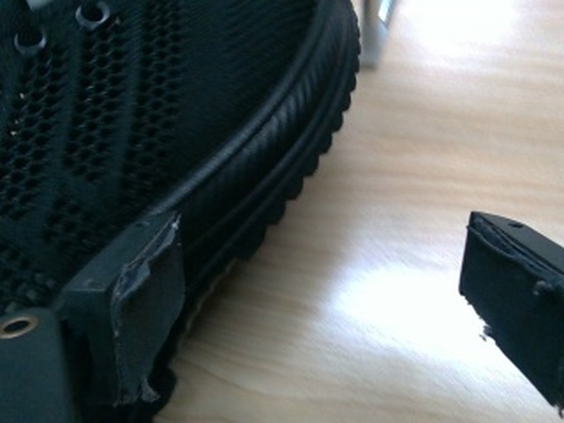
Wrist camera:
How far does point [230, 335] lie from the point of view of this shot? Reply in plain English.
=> 16 centimeters or so.
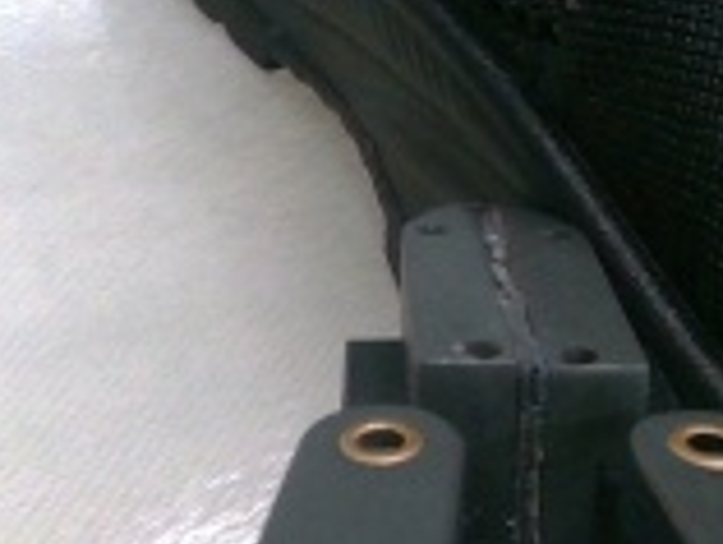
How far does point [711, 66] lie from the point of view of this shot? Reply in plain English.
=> 13 centimeters or so.
